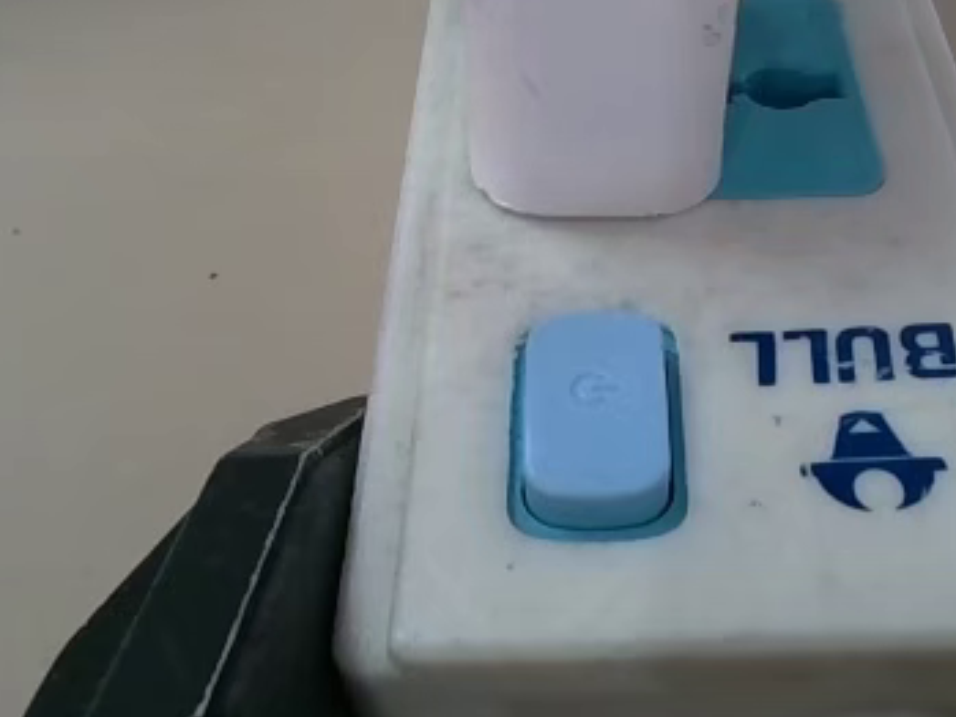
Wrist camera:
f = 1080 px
- Shifting the power strip which way, right or left in the camera view, would widen the horizontal gap between it and the light blue switch?
= right
- On a slide of this picture viewed from its reverse side, which way from the power strip is the light blue switch, left or right?
= right
